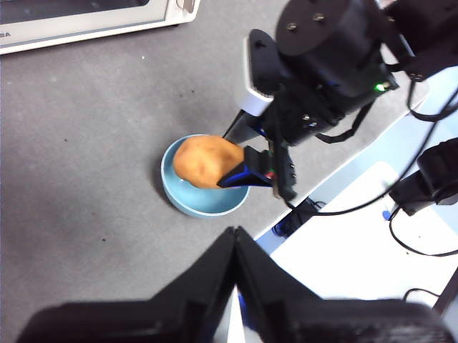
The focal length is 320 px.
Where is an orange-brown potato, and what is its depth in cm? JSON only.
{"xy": [204, 158], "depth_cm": 37.9}
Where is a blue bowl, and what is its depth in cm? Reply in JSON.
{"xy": [199, 203], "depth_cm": 45.2}
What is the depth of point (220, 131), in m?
0.53
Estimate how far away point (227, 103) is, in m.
0.56
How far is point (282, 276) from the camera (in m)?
0.09
